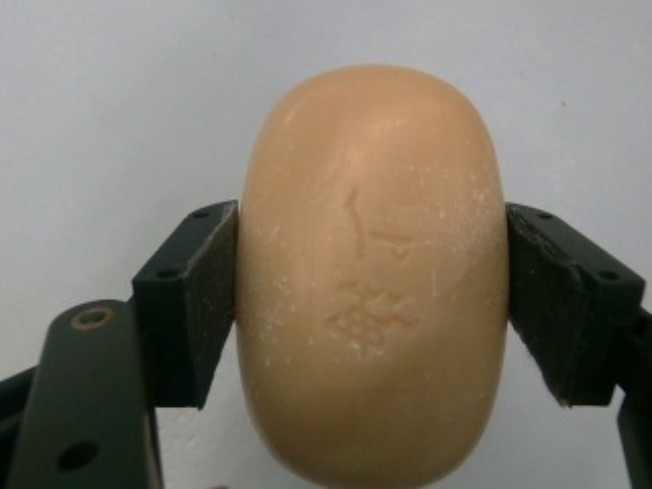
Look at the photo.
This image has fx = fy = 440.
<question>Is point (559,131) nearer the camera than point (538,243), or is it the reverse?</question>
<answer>point (538,243)</answer>
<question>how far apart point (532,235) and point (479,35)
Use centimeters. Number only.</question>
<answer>13.1</answer>
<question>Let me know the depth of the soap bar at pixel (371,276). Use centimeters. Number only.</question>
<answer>7.8</answer>
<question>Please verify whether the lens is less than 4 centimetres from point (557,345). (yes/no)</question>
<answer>No.</answer>
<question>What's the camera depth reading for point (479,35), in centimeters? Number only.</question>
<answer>18.3</answer>
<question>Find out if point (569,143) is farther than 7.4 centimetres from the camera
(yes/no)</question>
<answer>Yes.</answer>
